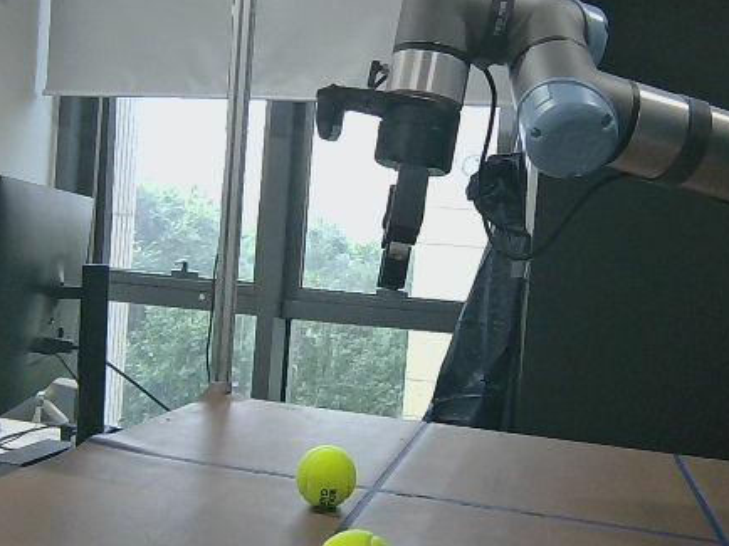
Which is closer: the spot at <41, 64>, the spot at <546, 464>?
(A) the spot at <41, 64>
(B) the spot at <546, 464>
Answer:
B
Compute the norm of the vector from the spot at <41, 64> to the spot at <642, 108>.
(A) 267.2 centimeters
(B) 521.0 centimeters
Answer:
A
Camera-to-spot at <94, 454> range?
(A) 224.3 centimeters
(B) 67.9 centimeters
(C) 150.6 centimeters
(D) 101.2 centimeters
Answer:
D
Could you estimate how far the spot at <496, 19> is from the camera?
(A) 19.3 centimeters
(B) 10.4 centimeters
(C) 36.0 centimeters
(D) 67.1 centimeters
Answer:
D
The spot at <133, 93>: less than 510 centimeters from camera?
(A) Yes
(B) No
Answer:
A
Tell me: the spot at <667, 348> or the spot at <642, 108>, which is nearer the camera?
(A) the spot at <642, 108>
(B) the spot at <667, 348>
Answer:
A
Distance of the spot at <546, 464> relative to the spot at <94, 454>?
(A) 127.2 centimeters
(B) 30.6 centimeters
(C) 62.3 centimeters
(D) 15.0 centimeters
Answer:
C
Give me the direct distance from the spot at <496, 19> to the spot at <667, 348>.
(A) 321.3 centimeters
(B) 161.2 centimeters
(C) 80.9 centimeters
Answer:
B
